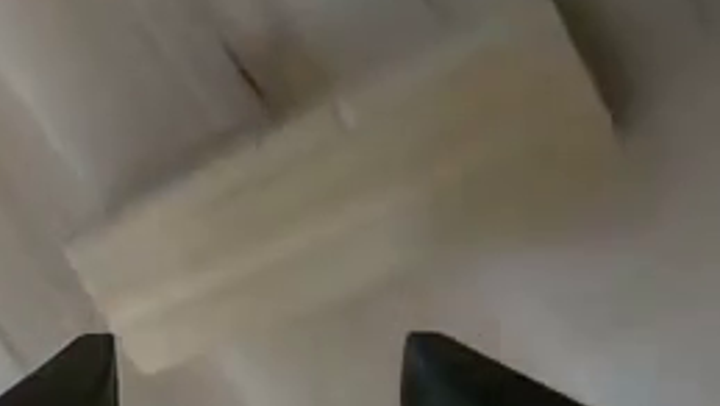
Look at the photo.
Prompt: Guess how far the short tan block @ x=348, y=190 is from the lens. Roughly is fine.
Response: 5in

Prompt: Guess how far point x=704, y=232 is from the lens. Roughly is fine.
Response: 5in

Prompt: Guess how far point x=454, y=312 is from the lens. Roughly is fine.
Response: 6in

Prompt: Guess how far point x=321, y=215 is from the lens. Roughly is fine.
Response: 5in

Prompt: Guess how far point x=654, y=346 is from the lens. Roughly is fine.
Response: 5in

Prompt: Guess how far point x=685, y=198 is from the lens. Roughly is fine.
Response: 5in

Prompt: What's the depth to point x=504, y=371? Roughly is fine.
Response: 4in

